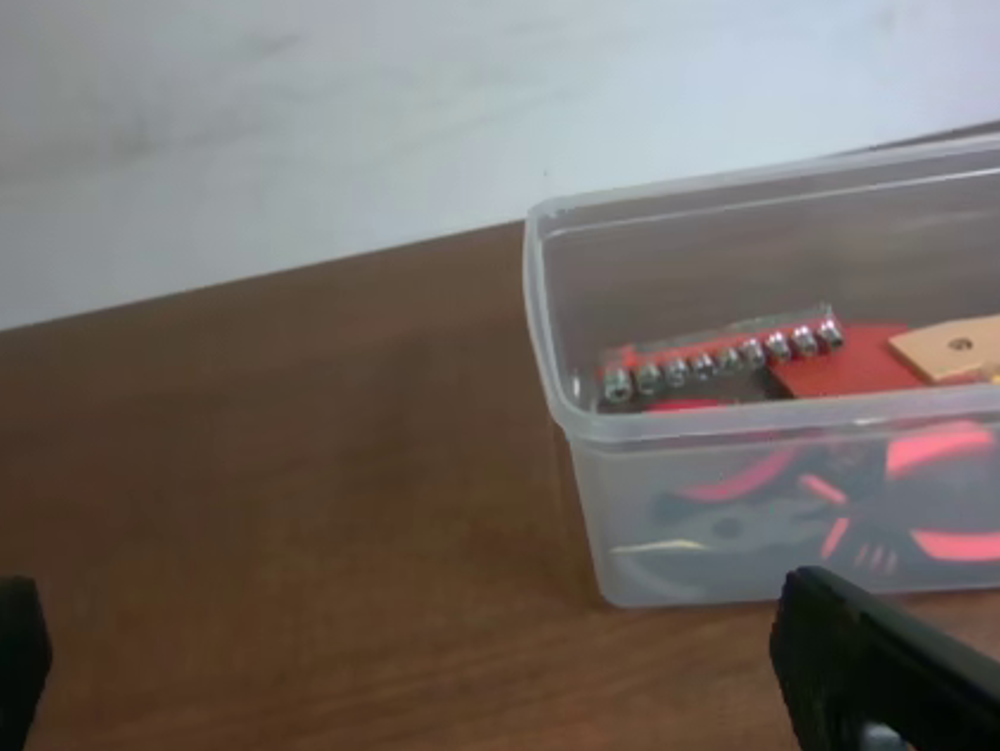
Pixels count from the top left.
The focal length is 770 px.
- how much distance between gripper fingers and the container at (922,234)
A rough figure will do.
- 38 centimetres
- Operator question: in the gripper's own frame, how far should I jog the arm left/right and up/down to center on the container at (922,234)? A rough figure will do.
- right by 25 centimetres / down by 5 centimetres
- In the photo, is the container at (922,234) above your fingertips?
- yes
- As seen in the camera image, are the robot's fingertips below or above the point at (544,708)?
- above
